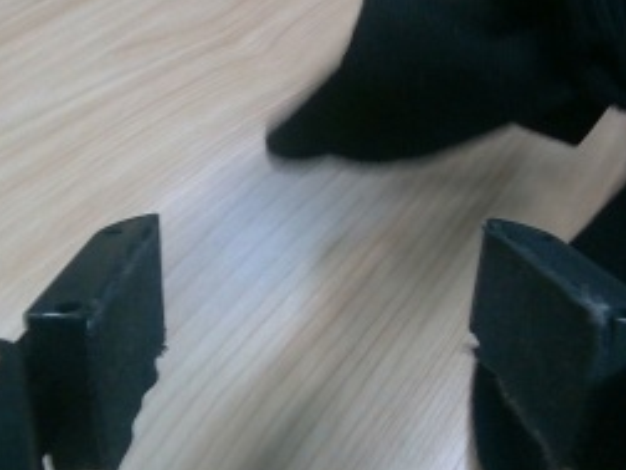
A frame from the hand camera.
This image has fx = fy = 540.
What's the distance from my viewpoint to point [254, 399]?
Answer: The range from the camera to point [254, 399] is 6.3 in.
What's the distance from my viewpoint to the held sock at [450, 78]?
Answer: The range from the camera to the held sock at [450, 78] is 5.5 in.
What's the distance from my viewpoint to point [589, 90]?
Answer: The range from the camera to point [589, 90] is 5.4 in.
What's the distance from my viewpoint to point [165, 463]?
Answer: The range from the camera to point [165, 463] is 5.7 in.
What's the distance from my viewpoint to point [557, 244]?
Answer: The range from the camera to point [557, 244] is 3.6 in.
